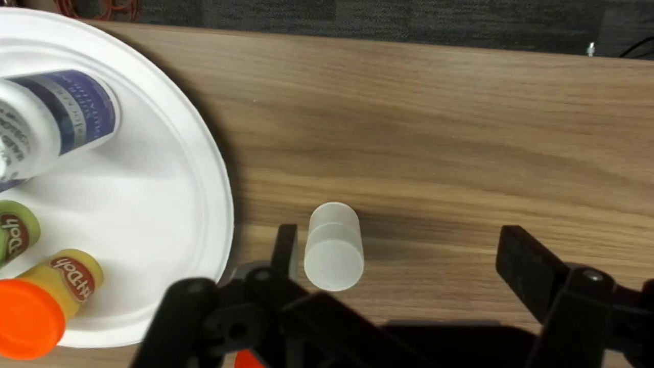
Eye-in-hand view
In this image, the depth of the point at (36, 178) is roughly 24.5 cm.
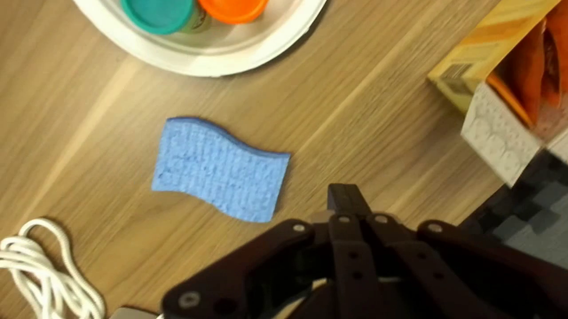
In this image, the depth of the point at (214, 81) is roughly 28.3 cm.
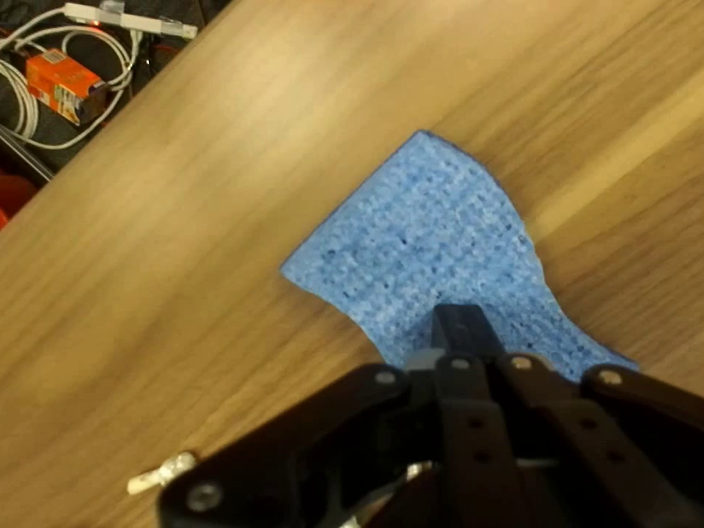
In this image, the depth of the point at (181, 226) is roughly 19.6 cm.
